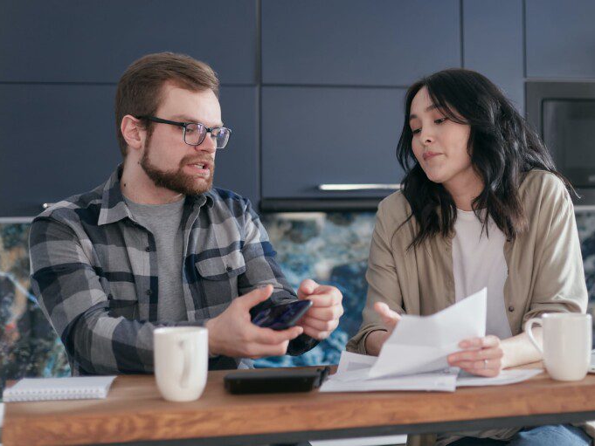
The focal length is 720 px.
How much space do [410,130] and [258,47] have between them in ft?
2.70

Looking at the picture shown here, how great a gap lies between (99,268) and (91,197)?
0.19 m

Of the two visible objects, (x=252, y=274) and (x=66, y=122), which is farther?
(x=66, y=122)

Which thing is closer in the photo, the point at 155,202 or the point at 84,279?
the point at 84,279

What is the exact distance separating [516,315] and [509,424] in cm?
62

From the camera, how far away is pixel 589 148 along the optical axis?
2.74 meters

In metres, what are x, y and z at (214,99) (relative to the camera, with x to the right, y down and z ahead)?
(-0.20, -0.30, 1.78)

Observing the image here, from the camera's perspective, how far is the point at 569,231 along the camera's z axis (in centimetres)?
169

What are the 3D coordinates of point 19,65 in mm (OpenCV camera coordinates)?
(-911, -516, 2375)

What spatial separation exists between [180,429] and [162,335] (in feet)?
0.45

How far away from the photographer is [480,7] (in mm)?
2669

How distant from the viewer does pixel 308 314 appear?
1407 millimetres

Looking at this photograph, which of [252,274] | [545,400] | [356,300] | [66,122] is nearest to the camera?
[545,400]

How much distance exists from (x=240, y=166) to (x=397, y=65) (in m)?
0.68

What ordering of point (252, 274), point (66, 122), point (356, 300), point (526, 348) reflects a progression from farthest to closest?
point (356, 300)
point (66, 122)
point (252, 274)
point (526, 348)

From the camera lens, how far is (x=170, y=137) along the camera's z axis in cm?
174

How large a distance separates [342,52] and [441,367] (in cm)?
163

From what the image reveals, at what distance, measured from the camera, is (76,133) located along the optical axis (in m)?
2.42

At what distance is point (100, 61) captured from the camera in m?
2.42

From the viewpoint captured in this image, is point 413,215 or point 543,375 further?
point 413,215

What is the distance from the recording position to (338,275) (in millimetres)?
2881

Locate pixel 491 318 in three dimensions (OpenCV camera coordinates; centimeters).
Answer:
(45, 22, 169)

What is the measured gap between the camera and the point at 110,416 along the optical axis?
3.14 ft
